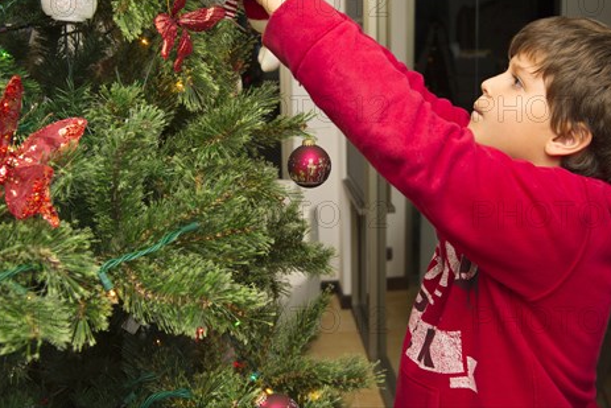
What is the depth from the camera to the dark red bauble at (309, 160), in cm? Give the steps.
Edge pixels: (293, 149), (325, 182)
Actual size parallel to the image plane ≈ 7.2 cm
Size in pixels = √((325 - 293)² + (182 - 149)²) = 46 px
Focal length ≈ 720 px
Distance from the camera = focal length × actual size / size in pixels = 720 × 7.2 / 46 = 112.7 cm
